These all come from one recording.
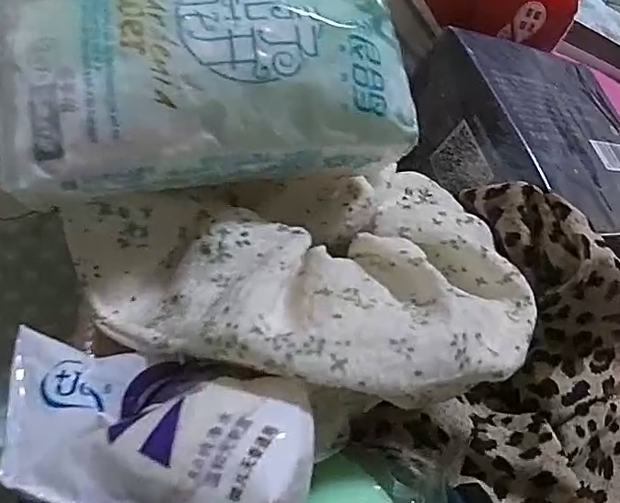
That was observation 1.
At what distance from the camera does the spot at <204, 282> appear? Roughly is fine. ~9 cm
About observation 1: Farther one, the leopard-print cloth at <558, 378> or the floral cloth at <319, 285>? The leopard-print cloth
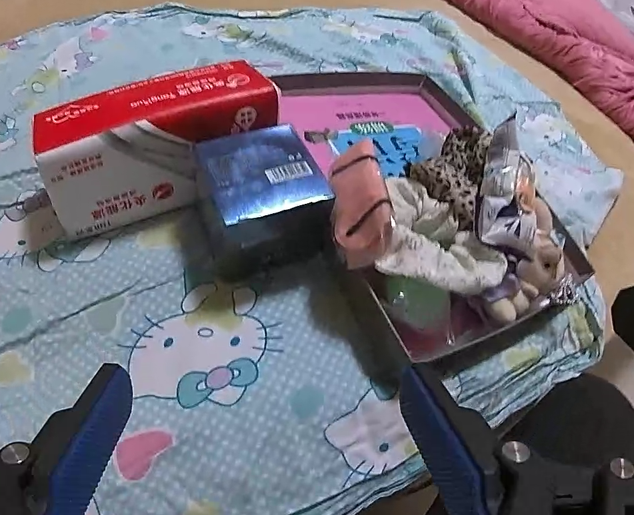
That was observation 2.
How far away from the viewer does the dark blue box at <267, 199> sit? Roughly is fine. ~24 cm
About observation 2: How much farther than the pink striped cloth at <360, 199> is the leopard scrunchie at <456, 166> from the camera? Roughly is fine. ~6 cm
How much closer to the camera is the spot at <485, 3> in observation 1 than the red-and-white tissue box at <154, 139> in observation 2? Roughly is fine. 8 cm
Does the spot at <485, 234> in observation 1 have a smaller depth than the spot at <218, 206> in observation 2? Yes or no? Yes
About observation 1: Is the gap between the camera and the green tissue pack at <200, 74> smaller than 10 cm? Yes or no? Yes
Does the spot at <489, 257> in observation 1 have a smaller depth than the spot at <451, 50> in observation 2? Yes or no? Yes
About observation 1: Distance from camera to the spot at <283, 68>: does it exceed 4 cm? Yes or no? Yes
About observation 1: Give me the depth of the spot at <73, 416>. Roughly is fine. ~8 cm
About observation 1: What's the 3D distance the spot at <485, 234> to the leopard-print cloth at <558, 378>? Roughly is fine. ~4 cm
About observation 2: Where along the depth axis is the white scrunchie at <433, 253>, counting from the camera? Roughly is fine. ~24 cm
